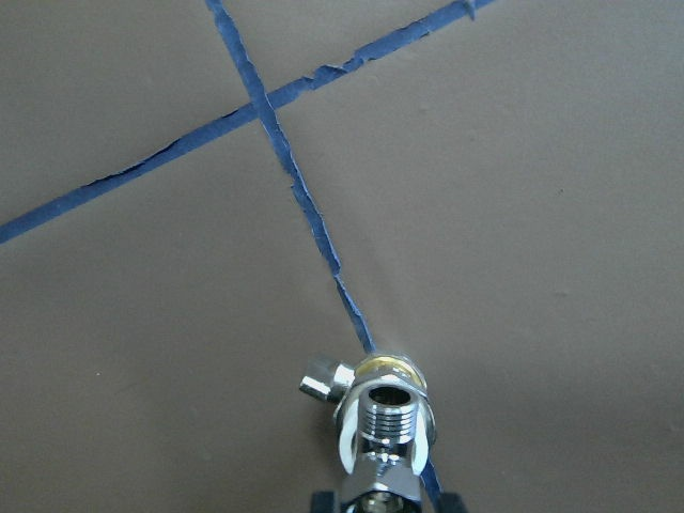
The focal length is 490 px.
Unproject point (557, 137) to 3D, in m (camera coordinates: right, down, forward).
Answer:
(0.117, -0.064, 0.269)

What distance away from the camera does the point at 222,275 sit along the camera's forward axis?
0.287 m

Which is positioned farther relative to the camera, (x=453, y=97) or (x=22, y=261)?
(x=22, y=261)

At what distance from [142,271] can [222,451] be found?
0.379ft

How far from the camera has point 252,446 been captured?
0.288 meters

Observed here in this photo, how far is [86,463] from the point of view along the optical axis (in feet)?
0.974

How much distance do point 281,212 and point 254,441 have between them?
0.134 meters

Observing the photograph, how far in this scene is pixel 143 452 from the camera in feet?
0.963

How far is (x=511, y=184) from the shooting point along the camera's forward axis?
0.892ft

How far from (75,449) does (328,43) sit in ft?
0.927

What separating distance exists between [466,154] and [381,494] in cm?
18.5

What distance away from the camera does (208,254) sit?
0.287 m

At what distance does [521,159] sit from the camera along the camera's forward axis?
0.271 m

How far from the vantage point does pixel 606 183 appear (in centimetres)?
26.8

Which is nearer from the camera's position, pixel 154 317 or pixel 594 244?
pixel 594 244

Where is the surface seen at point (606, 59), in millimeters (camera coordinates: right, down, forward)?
(142, -106, 266)

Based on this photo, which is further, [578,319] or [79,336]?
[79,336]
